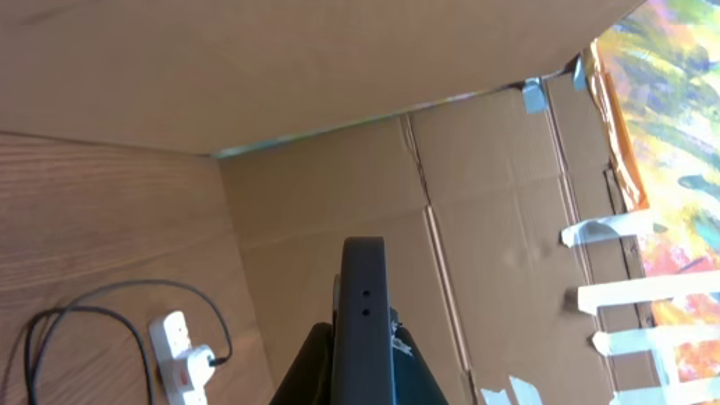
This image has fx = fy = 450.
**Question:** How far into the scene is point (103, 338), counting from the camera (cm)? Roughly is fine. Format: JSON
**Answer:** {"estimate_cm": 54}

**Question:** Pick the nearer of point (698, 377) and point (46, 216). Format: JSON
**Answer:** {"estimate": "point (46, 216)"}

**Question:** Of point (357, 68) and point (268, 223), which lies nearer to the camera? Format: JSON
**Answer:** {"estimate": "point (357, 68)"}

**Question:** Say the depth of point (84, 265). [cm] Roughly is fine. Format: JSON
**Answer:** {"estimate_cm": 54}

**Question:** Is the camera more than 30 centimeters away from point (68, 301)? Format: JSON
**Answer:** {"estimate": true}

